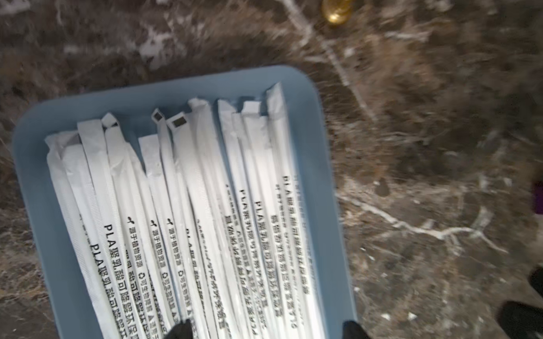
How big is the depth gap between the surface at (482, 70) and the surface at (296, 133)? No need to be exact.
6 cm.
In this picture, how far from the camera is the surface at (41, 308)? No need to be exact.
18 cm.
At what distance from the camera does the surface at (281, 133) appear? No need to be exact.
21 cm.
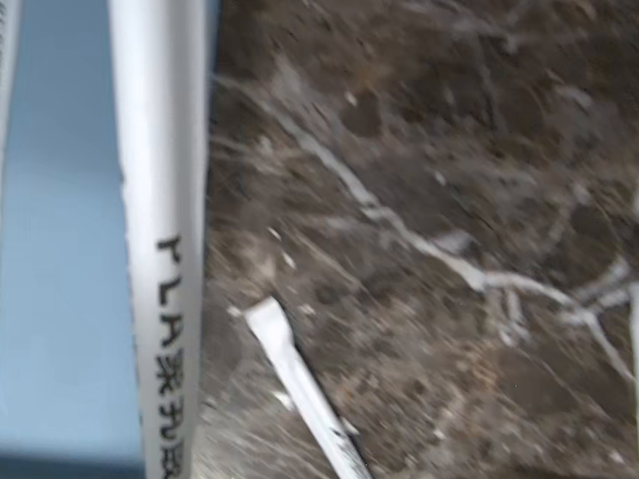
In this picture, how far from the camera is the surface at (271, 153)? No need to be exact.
20 cm.
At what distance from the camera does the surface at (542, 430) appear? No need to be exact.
24 cm.
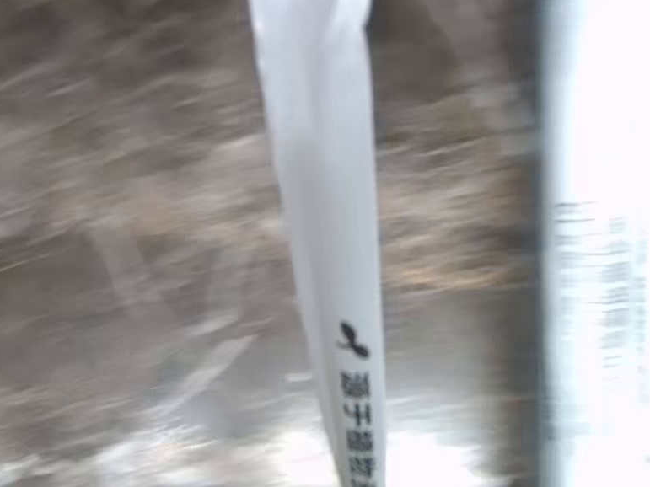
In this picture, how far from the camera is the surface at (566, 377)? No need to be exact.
20 cm.
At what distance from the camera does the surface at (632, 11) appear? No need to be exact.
18 cm.
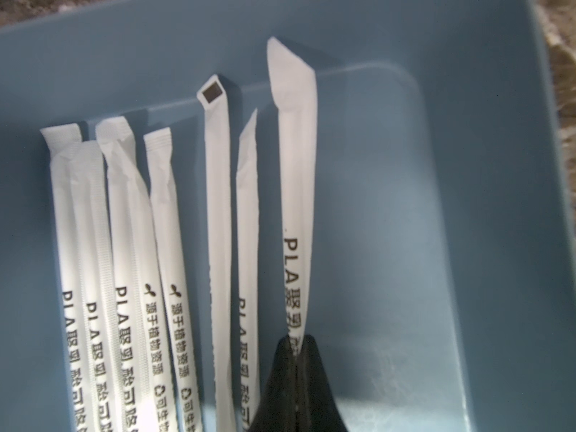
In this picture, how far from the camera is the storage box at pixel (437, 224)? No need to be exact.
9 cm.
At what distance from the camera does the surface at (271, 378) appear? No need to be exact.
7 cm.
